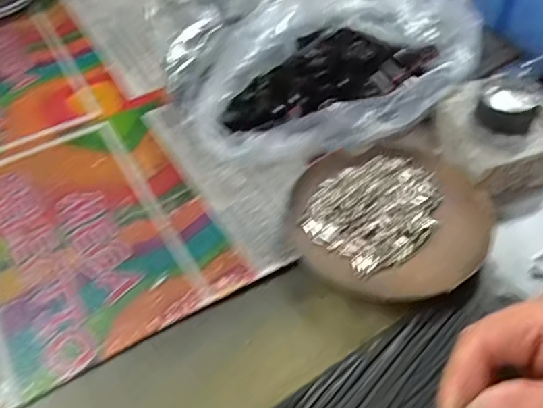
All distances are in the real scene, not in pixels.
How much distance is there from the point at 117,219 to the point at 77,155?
71 mm

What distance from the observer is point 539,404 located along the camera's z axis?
0.561 ft

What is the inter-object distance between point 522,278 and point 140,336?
209 millimetres

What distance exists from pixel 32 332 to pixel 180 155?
14.5 centimetres

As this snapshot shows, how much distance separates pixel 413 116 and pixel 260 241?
0.138 metres

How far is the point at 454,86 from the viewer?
1.165 ft

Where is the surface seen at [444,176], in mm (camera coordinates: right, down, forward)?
(108, -17, 318)

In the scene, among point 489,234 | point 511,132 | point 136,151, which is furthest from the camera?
point 136,151

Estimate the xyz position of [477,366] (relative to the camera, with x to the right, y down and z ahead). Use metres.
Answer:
(0.078, 0.062, 0.194)

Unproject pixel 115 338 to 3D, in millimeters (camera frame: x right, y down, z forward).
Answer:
(-80, 69, 269)

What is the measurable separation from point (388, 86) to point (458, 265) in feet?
0.494

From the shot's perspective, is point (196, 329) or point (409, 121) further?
point (409, 121)

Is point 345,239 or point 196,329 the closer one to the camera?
point 196,329

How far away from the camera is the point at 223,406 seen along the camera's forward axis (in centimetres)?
23.9

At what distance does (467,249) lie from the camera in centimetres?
27.9

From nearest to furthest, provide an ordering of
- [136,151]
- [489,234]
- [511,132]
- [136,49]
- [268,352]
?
[268,352], [489,234], [511,132], [136,151], [136,49]

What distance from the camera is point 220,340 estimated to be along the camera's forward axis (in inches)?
10.40

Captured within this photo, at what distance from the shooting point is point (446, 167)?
32.2 cm

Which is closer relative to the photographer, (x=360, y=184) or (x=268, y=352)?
(x=268, y=352)

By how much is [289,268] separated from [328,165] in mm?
81

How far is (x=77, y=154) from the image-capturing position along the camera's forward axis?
36.5cm

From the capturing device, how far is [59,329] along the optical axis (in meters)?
0.276

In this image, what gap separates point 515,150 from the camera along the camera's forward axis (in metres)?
0.312
